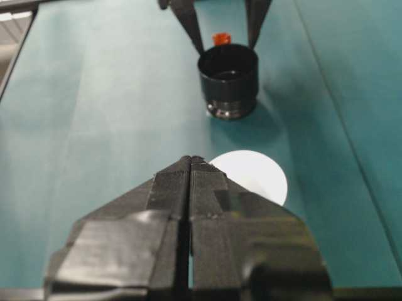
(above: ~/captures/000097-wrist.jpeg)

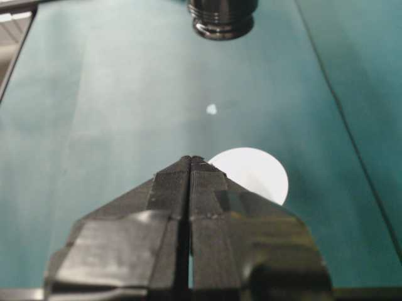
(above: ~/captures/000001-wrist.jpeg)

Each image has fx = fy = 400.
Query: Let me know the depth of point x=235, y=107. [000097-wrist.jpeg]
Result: It's roughly 18.1 inches from the lens.
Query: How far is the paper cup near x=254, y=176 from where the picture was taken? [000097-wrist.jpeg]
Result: 14.4 inches, roughly.
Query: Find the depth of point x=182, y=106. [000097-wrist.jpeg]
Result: That's 20.1 inches.
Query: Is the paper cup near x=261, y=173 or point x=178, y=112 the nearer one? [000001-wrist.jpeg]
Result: That's the paper cup near x=261, y=173.
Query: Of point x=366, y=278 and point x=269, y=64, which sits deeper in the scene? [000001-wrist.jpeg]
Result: Point x=269, y=64 is the farther one.
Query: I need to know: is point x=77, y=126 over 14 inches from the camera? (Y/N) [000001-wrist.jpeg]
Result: Y
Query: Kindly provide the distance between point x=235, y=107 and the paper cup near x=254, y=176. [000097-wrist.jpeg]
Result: Roughly 4.9 inches.
